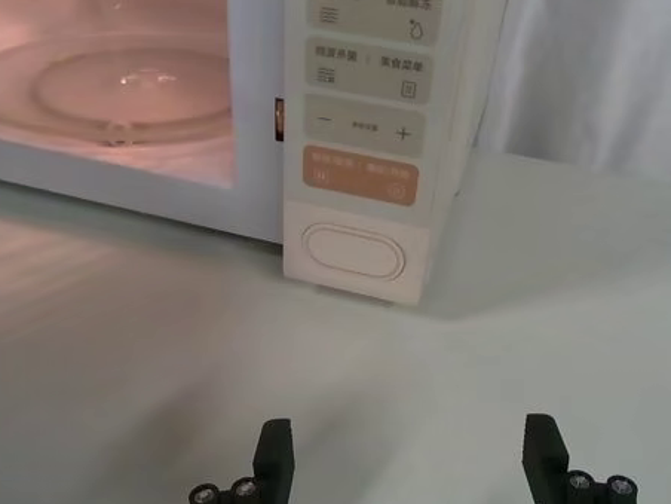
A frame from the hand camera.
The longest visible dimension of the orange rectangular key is 5.8 centimeters.
